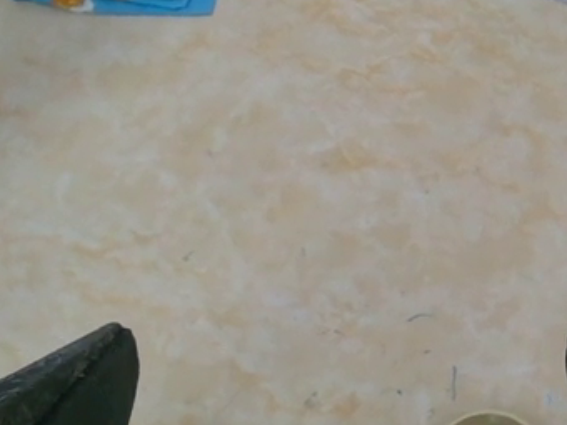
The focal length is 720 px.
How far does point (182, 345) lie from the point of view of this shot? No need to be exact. 21 in
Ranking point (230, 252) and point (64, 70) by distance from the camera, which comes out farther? point (64, 70)
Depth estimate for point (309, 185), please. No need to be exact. 23 in
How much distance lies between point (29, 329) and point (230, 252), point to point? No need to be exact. 6 in
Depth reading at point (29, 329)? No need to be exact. 22 in
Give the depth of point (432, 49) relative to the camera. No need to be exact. 26 in
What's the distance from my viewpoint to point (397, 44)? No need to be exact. 26 in
